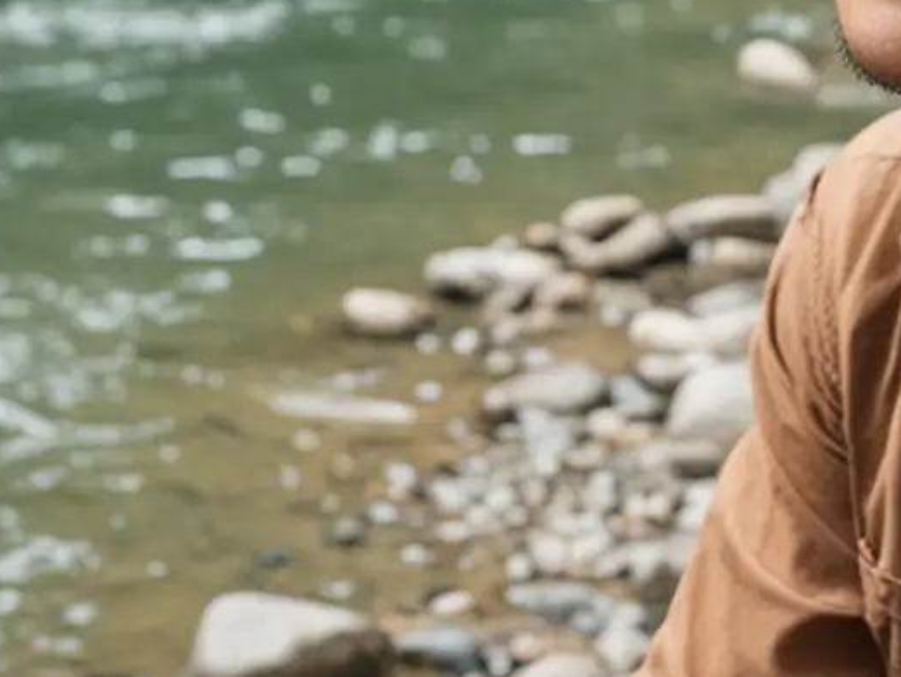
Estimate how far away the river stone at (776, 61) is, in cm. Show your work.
Edge pixels: (735, 56), (817, 73)
True size ≈ 24.9 cm
Size in the image = √((817 − 735)² + (73 − 56)²) = 84 px
Focal length ≈ 2470 px
Distance = focal length × true size / size in the image = 2470 × 24.9 / 84 = 732.2 cm
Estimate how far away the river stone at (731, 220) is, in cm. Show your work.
Edge pixels: (665, 221), (783, 218)
True size ≈ 25.9 cm
Size in the image = √((783 − 665)² + (221 − 218)²) = 118 px
Distance = focal length × true size / size in the image = 2470 × 25.9 / 118 = 542.1 cm
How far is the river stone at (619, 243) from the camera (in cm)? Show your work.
Edge pixels: (569, 259), (676, 235)
True size ≈ 23.5 cm
Size in the image = √((676 − 569)² + (259 − 235)²) = 110 px
Distance = focal length × true size / size in the image = 2470 × 23.5 / 110 = 527.7 cm
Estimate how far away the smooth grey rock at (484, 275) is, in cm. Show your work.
Edge pixels: (424, 271), (559, 271)
True size ≈ 28.4 cm
Size in the image = 559 − 424 = 135 px
Distance = focal length × true size / size in the image = 2470 × 28.4 / 135 = 519.6 cm
